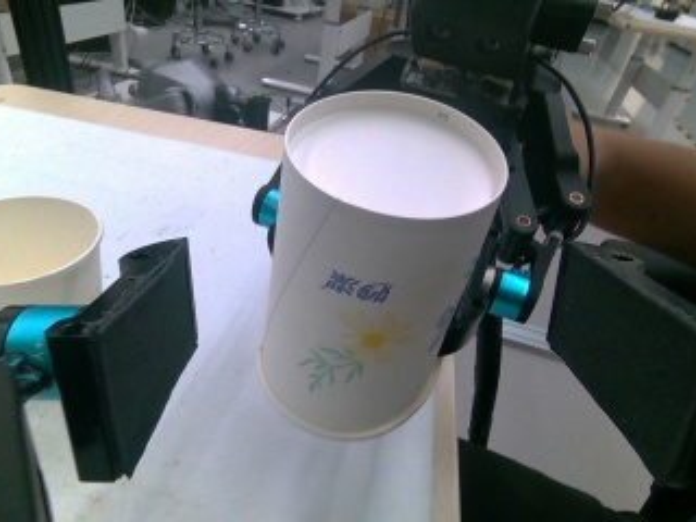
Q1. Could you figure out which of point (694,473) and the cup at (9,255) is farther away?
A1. The cup at (9,255)

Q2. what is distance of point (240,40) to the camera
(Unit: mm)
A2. About 3353mm

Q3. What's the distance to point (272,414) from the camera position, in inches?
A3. About 9.7in

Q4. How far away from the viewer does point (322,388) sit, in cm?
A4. About 13.3cm

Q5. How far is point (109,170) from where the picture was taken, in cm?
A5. About 42.3cm

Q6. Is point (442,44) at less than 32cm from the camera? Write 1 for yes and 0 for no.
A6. 1

